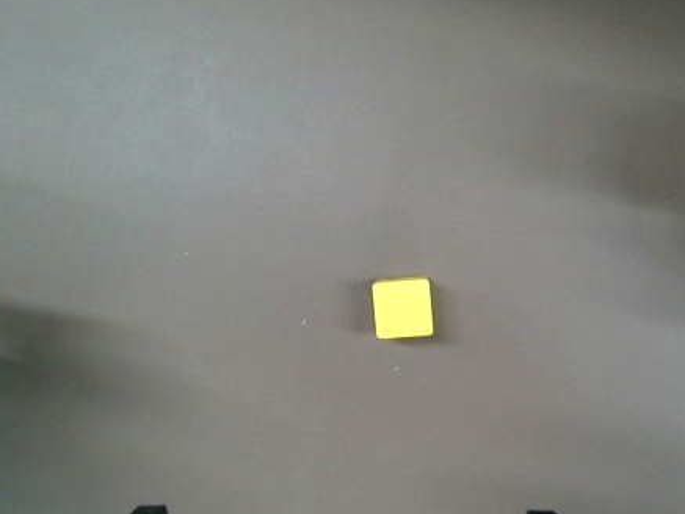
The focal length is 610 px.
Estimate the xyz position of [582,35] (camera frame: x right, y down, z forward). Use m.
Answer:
(0.216, -0.199, 0.543)

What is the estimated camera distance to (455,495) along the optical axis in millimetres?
567

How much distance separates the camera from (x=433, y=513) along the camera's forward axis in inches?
22.45

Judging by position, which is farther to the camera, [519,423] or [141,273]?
[141,273]

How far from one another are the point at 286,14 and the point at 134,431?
0.43 meters

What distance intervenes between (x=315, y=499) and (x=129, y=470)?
0.19 metres

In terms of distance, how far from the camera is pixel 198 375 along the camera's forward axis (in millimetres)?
598

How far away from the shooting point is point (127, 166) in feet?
1.97

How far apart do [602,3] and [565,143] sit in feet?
0.41

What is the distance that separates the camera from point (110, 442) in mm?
611

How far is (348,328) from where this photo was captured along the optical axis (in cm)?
57.8

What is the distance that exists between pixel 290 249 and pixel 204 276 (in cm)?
8.8

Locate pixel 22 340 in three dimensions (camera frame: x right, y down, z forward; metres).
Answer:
(-0.315, 0.084, 0.620)

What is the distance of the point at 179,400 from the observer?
1.971 feet

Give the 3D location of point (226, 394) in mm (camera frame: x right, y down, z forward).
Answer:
(-112, 135, 595)

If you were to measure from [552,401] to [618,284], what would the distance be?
0.415 feet

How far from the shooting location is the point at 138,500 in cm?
60.9

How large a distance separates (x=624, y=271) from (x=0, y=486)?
65.4 cm

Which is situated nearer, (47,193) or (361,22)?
(361,22)

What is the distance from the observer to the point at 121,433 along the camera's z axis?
60.9 centimetres

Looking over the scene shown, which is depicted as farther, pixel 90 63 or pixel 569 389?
pixel 90 63
